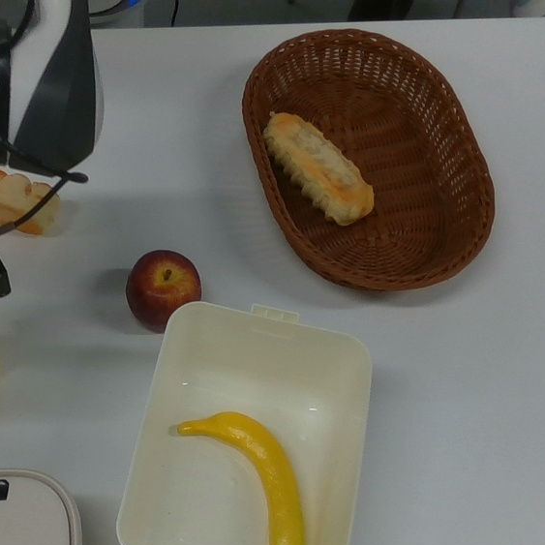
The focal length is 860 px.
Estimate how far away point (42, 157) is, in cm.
62.0
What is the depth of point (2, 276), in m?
0.78
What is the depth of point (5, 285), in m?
0.80
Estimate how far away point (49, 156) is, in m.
0.62
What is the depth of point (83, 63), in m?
0.60
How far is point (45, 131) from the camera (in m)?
0.60
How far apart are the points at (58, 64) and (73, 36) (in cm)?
2.8
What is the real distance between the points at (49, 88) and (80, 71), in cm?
2.6
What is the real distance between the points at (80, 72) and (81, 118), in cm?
3.1
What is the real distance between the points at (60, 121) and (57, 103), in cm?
1.2
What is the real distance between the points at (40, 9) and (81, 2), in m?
0.03
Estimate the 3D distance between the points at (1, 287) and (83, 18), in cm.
27.2
